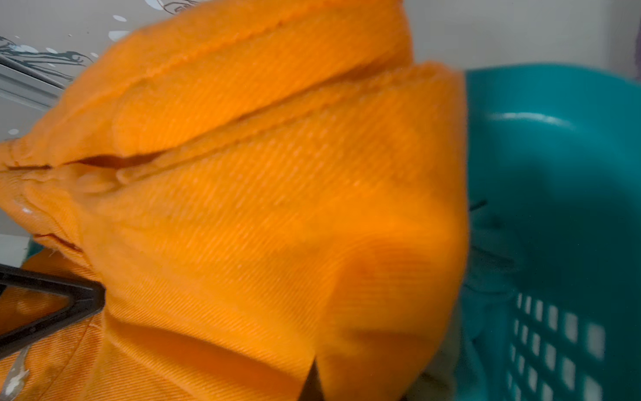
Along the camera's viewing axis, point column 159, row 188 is 8.1 cm out.
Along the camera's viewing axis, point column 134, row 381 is 14.2 cm out.
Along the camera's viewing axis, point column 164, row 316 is 13.1 cm out.
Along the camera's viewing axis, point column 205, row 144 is 7.1 cm out.
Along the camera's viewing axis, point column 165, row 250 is 9.0 cm out.
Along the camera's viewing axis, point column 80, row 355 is 19.0 cm out.
